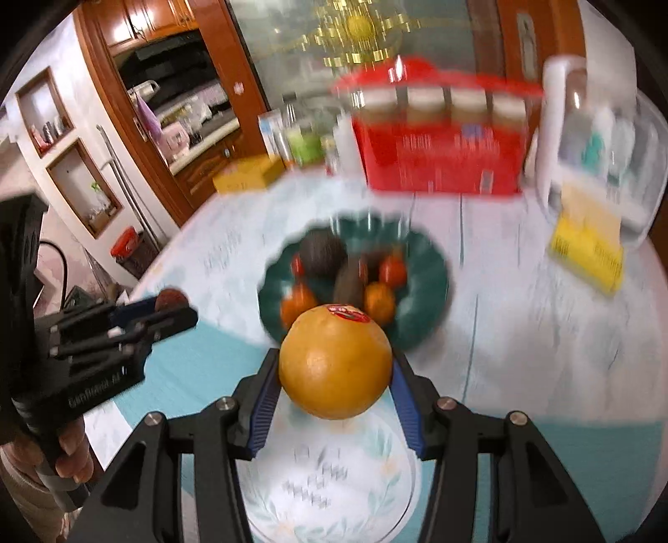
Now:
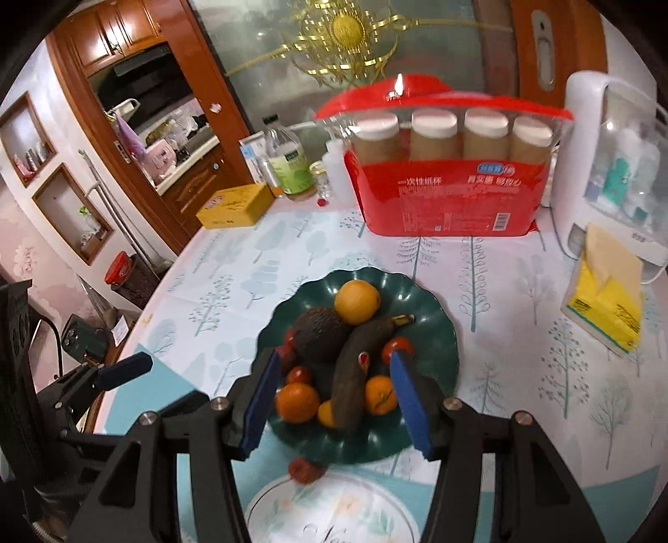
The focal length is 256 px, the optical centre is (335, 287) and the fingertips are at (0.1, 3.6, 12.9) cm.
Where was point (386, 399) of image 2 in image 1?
[384, 306]
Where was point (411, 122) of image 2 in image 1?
[407, 94]
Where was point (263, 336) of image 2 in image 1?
[271, 269]
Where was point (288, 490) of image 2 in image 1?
[282, 409]
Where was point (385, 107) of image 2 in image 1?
[387, 85]
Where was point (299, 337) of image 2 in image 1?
[304, 260]
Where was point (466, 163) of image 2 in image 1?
[453, 129]
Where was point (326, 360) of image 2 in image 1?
[326, 275]
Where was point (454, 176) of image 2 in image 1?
[443, 138]
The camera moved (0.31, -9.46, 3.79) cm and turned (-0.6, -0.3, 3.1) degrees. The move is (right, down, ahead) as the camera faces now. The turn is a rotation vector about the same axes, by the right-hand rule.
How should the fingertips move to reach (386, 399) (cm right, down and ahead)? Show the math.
Same point in image 1: (384, 306)
Lens distortion: too large to triangulate
Depth by eye ~ 22.4 cm
Right of the camera ~ 4.9 cm
Down from the camera ~ 10.7 cm
Offset = (right, down, depth) - fingertips = (4.9, 10.7, 22.4) - (0.1, 3.6, 12.9) = (4.8, 7.1, 9.5) cm
Between the fingers? no
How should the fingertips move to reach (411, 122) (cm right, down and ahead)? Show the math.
Same point in image 1: (407, 94)
Lens distortion: too large to triangulate
Depth by eye ~ 24.0 cm
Right of the camera ~ 8.8 cm
Down from the camera ~ -19.0 cm
Offset = (right, down, depth) - fingertips = (8.8, -19.0, 24.0) - (0.1, 3.6, 12.9) = (8.7, -22.6, 11.1) cm
Between the fingers? no
